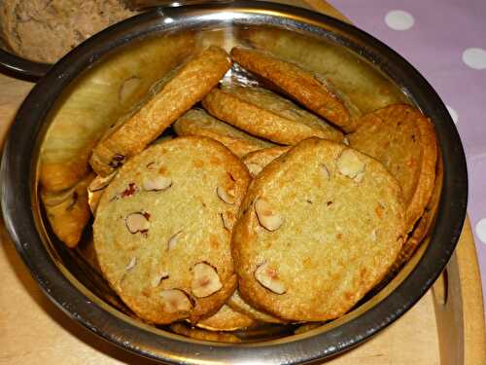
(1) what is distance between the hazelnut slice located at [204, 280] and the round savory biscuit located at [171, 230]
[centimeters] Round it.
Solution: 2
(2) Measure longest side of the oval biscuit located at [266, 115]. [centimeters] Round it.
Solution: 5
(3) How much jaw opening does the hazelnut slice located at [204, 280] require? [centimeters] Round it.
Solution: 1
